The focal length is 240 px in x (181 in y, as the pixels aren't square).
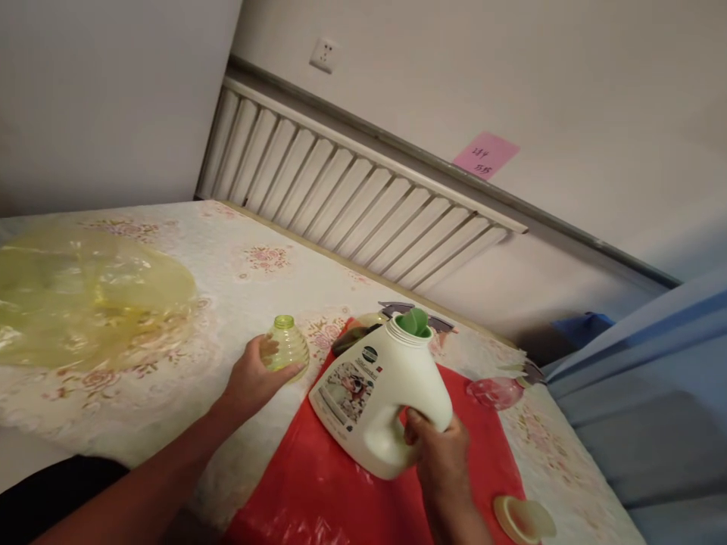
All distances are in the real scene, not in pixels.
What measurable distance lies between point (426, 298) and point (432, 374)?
2.846 feet

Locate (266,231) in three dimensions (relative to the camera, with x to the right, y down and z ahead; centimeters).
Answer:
(-38.6, -21.5, 92.2)

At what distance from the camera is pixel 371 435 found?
1.105ft

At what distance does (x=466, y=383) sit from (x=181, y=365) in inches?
27.48

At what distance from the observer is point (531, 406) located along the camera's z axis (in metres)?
0.79

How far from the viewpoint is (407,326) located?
0.32 m

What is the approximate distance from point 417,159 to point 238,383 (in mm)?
939

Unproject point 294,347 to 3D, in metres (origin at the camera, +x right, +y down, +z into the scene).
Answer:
(-0.100, 0.142, 0.339)

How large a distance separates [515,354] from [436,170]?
1.01 metres

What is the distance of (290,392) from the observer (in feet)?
1.37

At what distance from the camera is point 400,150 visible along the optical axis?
0.83 metres

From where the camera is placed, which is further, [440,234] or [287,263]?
[440,234]

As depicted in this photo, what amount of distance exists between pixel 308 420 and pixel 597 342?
3.243 ft

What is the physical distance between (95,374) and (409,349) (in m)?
0.43

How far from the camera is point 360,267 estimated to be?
1058 mm

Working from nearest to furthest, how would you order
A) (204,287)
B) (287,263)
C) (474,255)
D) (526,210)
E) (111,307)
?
1. (111,307)
2. (204,287)
3. (287,263)
4. (526,210)
5. (474,255)

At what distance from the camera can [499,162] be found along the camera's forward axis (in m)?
0.84

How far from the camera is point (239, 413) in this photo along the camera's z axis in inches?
10.50

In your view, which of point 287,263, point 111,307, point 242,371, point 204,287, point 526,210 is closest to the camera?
point 242,371

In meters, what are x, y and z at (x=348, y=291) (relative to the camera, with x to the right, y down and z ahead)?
(-0.055, 0.087, 0.822)

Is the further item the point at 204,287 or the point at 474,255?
the point at 474,255

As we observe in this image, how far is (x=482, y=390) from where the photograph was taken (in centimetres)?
67.3

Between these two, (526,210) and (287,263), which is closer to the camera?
(287,263)
